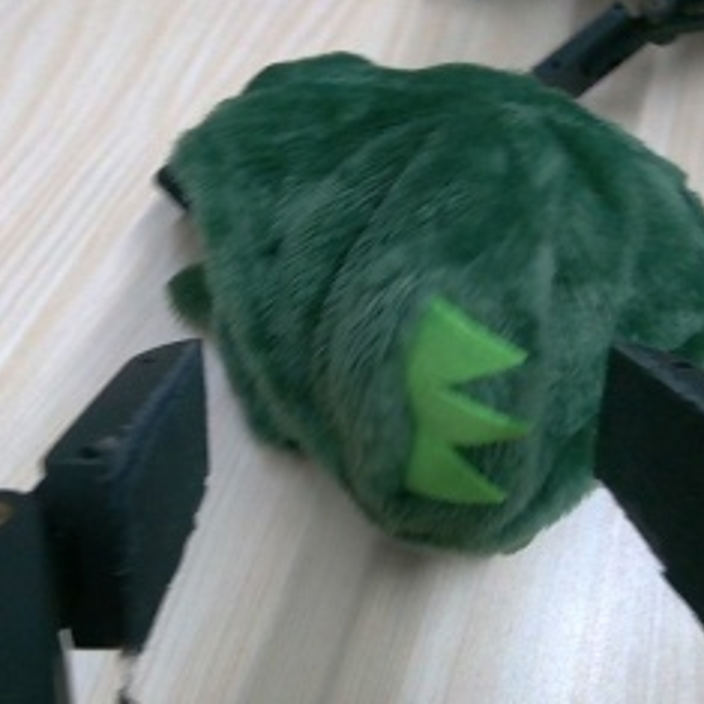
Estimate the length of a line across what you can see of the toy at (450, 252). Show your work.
Real size ≈ 12.5 cm
Edges: (258, 437), (595, 114)
Apparent size = √((595 - 258)² + (437 - 114)²) = 467 px
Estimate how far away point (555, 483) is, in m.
0.15
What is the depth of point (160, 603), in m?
0.08
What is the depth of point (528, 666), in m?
0.17
